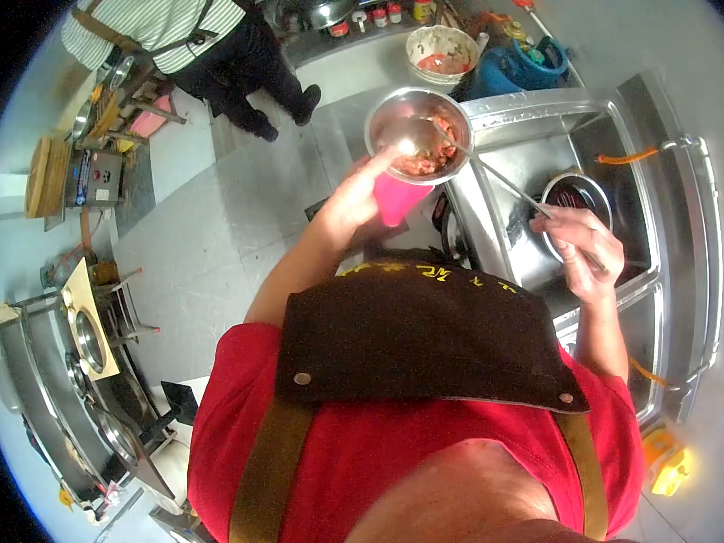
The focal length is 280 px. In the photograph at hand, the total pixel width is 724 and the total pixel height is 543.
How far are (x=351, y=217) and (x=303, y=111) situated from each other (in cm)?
117.1

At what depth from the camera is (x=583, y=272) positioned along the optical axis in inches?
8.05

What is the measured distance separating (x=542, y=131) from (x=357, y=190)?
0.688 meters

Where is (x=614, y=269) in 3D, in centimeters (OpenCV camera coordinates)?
(23.2, -0.5, 17.8)

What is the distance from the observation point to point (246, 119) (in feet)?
4.127

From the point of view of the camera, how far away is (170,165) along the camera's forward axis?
1.358 m

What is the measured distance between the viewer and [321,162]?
4.165 ft

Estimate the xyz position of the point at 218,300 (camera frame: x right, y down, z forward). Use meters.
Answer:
(-0.851, 0.157, 1.476)

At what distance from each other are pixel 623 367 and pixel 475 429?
0.984ft

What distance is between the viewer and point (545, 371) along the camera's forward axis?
0.174m

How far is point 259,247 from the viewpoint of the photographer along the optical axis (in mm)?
1391

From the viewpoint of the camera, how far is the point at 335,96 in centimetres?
121.1

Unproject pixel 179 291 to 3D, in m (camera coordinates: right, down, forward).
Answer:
(-1.148, 0.110, 1.463)

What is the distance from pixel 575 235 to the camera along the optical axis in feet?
0.620

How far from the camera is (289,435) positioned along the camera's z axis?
145mm
